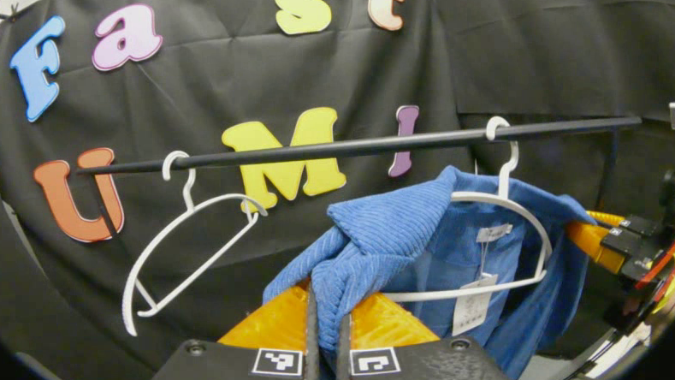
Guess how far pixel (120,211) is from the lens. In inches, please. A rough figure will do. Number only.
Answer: 22
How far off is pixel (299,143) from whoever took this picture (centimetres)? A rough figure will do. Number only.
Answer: 72
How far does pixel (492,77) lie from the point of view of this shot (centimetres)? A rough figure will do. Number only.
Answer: 74
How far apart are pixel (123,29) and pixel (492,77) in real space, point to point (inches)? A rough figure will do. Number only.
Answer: 44
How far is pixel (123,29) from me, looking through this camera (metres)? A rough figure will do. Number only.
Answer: 0.41
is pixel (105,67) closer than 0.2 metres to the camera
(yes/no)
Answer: no
